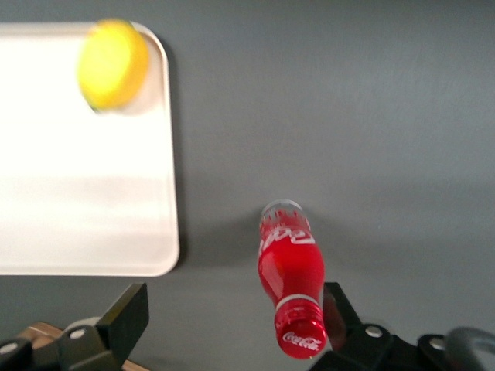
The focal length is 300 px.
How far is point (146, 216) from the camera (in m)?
0.324
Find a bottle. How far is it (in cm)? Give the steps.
Location: (291, 266)
Edge pixels: (261, 280), (324, 278)
Size in the image = sqrt((324 - 261)**2 + (280 - 278)**2) = 63 px
Physical size ~ 4.3 cm
Distance = focal length * physical size / size in the image = 300 * 4.3 / 63 = 20.5 cm
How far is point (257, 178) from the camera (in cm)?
31.3
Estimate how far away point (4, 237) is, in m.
0.331
